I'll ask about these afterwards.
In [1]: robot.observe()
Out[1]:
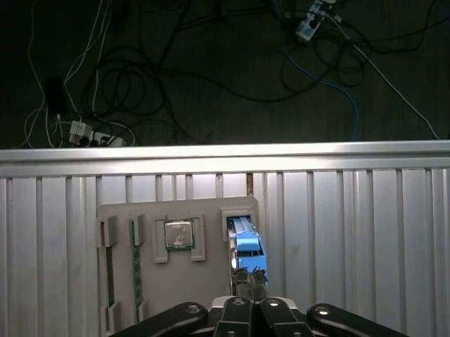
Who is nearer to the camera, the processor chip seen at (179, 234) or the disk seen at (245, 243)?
disk

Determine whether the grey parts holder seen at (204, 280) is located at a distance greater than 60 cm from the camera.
Nope.

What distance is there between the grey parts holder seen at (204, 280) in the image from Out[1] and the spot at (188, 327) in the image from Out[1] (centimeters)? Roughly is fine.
27

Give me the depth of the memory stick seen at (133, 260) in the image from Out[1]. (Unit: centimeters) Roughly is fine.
33

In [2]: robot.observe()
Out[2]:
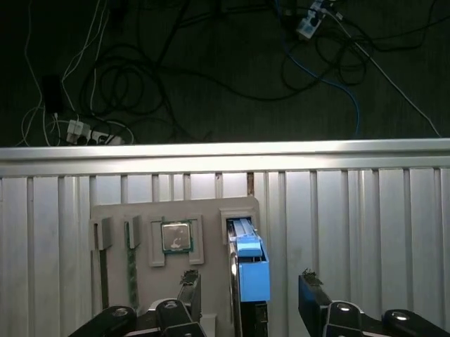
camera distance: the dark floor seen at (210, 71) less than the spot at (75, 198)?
Nope.

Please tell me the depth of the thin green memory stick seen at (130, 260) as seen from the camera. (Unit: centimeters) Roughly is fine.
32

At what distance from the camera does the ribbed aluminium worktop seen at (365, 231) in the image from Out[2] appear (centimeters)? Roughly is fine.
35

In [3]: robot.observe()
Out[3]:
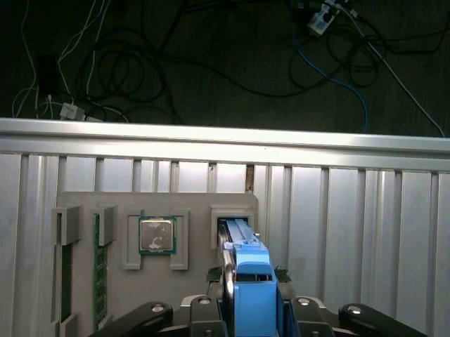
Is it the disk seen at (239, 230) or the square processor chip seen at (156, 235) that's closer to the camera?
disk

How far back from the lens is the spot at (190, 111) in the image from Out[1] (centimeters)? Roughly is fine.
118

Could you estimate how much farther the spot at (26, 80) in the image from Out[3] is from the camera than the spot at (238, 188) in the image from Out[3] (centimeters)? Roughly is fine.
84

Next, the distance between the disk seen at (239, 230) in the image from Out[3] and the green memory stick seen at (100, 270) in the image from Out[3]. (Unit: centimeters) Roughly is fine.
15

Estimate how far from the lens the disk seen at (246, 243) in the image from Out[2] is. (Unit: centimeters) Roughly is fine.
19

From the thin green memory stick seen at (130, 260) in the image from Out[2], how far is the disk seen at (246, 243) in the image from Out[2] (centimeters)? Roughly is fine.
19

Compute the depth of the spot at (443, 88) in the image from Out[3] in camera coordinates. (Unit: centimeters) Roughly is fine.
112

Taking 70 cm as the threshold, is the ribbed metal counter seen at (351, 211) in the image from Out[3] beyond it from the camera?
Nope.

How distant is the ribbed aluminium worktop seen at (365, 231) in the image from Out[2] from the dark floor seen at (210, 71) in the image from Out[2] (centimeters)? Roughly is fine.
99

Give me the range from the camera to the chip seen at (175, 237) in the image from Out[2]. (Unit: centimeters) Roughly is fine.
33

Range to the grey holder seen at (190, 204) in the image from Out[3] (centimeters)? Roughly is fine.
28

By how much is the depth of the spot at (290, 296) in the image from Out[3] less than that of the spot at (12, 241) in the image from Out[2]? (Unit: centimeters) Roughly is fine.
22

